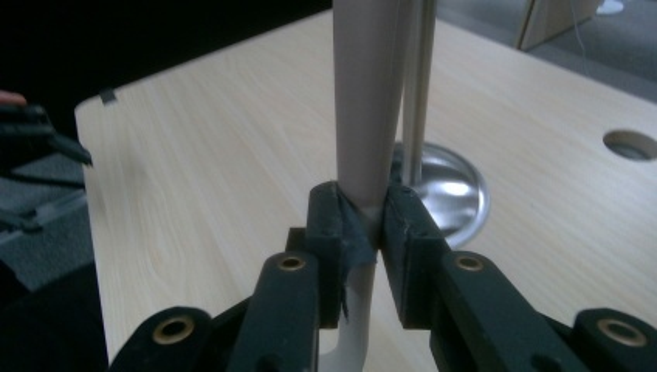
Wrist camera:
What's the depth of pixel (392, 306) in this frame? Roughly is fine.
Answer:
0.26 metres
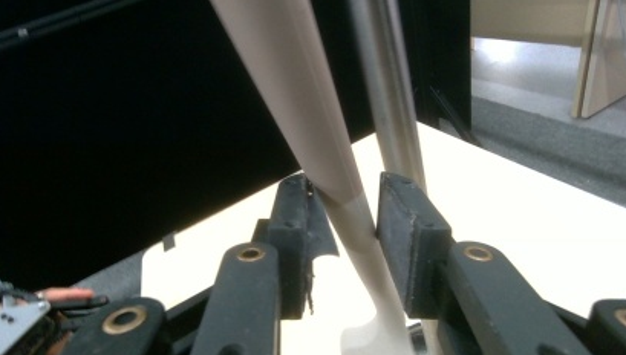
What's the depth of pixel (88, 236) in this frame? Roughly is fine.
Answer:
1.15 metres
